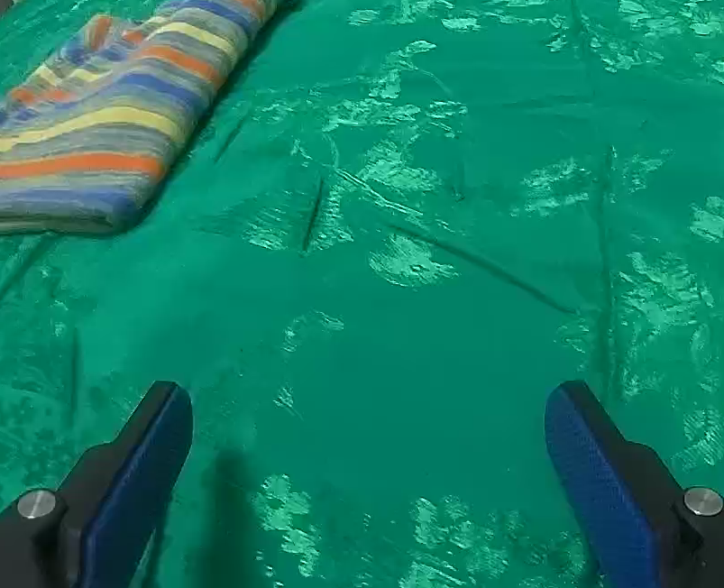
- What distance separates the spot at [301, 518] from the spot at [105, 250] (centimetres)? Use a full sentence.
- The 3D distance between the spot at [301, 518] and the spot at [105, 250] comes to 15.0 centimetres.
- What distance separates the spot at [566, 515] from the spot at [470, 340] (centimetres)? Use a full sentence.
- The 3D distance between the spot at [566, 515] and the spot at [470, 340] comes to 5.5 centimetres.
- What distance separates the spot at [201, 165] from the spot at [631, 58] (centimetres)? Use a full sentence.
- The 3D distance between the spot at [201, 165] and the spot at [631, 58] comes to 20.4 centimetres.
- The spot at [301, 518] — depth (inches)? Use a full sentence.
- The z-distance from the camera to the spot at [301, 518] is 5.0 inches.
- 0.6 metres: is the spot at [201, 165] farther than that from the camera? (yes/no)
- No
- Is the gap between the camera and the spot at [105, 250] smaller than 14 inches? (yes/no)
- Yes
